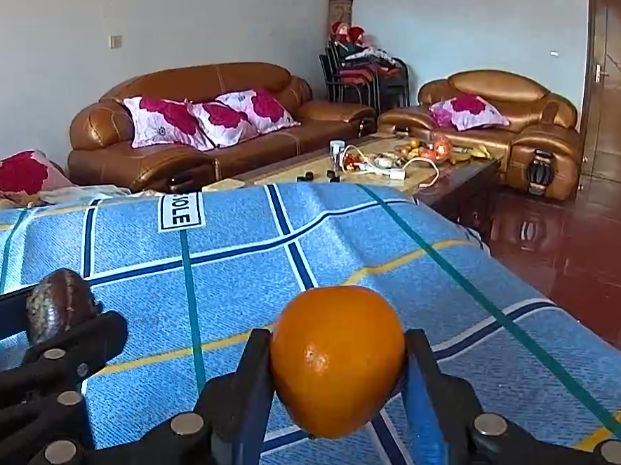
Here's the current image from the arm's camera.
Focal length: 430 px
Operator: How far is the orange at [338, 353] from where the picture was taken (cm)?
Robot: 9.6 centimetres, roughly.
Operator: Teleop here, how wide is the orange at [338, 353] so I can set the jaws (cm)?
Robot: 3.3 centimetres or so.
